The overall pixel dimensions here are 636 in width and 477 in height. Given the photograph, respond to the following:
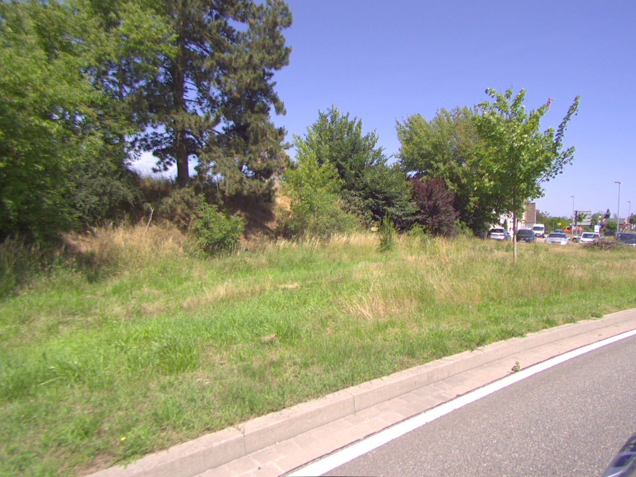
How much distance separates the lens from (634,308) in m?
7.21

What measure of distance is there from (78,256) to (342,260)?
26.8 ft

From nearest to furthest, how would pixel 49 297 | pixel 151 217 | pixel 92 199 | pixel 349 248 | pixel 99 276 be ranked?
1. pixel 49 297
2. pixel 99 276
3. pixel 92 199
4. pixel 151 217
5. pixel 349 248

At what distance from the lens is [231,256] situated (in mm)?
11884

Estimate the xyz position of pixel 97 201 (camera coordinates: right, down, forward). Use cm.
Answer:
(-617, -100, 1133)

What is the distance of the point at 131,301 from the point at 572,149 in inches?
467

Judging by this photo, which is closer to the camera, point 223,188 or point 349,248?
point 223,188

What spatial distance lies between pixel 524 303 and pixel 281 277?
19.7 feet

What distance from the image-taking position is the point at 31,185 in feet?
26.9

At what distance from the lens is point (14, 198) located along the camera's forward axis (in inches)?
304

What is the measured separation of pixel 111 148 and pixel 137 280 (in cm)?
450

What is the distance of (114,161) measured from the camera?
12296mm

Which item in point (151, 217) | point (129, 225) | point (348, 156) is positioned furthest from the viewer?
point (348, 156)

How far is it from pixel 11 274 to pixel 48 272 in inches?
25.6

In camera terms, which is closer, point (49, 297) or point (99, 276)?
point (49, 297)

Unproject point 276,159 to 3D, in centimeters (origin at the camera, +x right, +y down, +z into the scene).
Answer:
(-157, -292, 1508)

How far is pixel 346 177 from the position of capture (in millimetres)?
24485

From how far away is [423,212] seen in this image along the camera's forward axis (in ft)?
90.2

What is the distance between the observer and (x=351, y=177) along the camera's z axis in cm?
2427

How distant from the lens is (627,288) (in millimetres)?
10365

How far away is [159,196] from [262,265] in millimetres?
5169

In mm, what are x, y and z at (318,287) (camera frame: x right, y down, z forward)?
(27, 1081, 9018)
